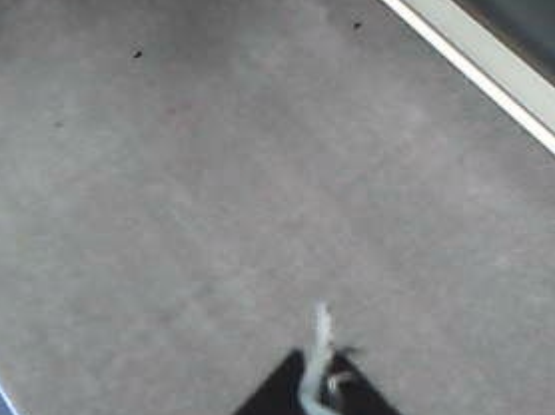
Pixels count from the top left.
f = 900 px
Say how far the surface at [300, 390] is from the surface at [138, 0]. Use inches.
They're about 16.7 in apart.
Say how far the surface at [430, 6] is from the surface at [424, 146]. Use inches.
They're about 2.7 in apart.
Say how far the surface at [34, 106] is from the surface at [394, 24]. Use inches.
They're about 7.8 in apart.
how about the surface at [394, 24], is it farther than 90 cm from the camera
no
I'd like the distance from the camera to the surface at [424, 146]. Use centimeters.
The surface at [424, 146] sits about 44.8 cm away.
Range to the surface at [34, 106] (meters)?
It's roughly 0.488 m from the lens.
